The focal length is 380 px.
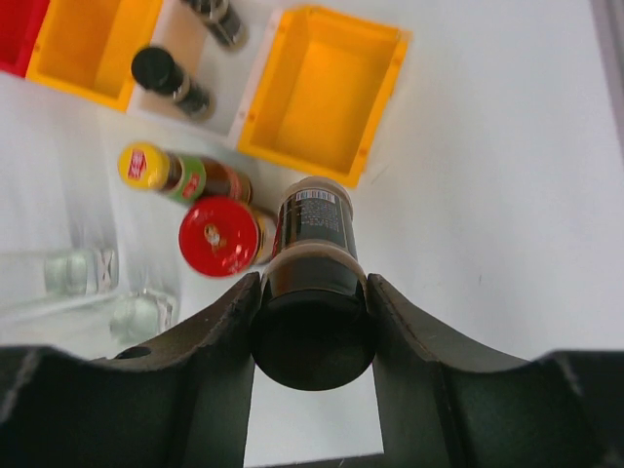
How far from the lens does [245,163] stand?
0.44m

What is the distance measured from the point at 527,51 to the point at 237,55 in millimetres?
319

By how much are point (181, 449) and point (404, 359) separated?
0.154 feet

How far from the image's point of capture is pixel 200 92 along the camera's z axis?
394 millimetres

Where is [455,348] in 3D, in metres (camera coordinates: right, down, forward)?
(0.028, 0.023, 0.077)

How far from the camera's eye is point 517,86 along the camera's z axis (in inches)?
15.85

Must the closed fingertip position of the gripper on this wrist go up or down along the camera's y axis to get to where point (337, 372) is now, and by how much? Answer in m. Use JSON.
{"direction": "down", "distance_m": 0.025}

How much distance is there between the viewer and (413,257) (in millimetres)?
416

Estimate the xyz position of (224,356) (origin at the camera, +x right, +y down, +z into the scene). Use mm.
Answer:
(-21, 28, 88)

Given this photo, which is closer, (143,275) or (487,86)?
(487,86)

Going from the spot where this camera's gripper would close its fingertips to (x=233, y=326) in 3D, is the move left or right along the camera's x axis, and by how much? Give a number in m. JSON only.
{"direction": "left", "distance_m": 0.020}

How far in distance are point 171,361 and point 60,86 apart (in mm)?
431

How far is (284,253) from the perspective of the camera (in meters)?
0.14

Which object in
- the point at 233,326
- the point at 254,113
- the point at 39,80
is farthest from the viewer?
the point at 39,80

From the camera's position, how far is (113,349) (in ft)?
1.50

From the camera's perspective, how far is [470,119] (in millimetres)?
408

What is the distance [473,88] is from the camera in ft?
1.34

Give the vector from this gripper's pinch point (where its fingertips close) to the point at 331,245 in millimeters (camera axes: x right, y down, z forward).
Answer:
(7, -14, -10)

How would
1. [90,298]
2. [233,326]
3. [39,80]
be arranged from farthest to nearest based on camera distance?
[90,298] > [39,80] > [233,326]

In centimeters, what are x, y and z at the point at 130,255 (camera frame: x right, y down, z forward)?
(-22.4, 2.3, 45.6)

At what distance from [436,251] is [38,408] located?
0.41 m

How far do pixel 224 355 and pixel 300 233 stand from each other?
69 millimetres

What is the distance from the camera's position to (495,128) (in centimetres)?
40.5

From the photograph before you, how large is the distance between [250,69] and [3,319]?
0.44m

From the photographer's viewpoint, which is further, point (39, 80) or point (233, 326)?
point (39, 80)

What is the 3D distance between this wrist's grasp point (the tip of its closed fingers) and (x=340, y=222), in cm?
2.9

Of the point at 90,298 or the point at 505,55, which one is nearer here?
the point at 505,55
